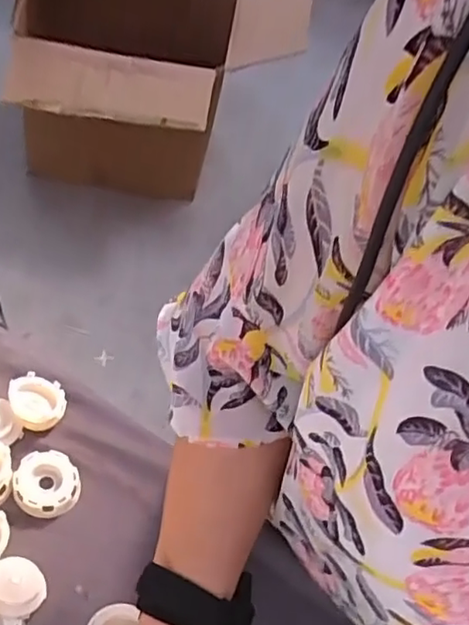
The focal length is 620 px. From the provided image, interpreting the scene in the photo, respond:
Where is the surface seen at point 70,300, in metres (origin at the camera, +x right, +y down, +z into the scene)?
(-0.304, -0.015, 1.143)

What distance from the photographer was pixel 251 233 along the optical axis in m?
0.32

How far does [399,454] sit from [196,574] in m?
0.14

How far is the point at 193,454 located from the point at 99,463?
0.22 m

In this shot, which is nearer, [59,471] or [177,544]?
[177,544]

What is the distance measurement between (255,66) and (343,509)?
3.039 feet

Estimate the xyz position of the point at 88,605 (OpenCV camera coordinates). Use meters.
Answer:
(-0.118, 0.242, 0.461)

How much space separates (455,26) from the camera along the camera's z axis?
0.703 ft

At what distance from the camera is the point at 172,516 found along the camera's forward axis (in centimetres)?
33.3

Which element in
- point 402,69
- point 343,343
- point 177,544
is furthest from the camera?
point 177,544

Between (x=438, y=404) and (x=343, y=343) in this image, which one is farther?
(x=343, y=343)

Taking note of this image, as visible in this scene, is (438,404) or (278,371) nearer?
(438,404)

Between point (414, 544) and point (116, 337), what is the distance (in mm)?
966

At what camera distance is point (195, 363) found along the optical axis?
1.168 feet

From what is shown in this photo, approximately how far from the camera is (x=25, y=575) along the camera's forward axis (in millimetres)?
449

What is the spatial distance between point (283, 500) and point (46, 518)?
0.809 ft

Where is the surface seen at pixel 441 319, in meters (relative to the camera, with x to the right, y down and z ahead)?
(0.072, 0.007, 0.245)

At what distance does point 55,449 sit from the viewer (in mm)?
535

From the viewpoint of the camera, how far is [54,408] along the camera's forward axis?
54.4 centimetres

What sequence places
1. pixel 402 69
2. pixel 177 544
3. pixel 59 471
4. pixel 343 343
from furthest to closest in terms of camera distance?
pixel 59 471 → pixel 177 544 → pixel 343 343 → pixel 402 69

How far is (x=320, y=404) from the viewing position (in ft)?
0.96

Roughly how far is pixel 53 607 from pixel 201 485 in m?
0.22

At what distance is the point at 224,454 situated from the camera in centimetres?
35.0
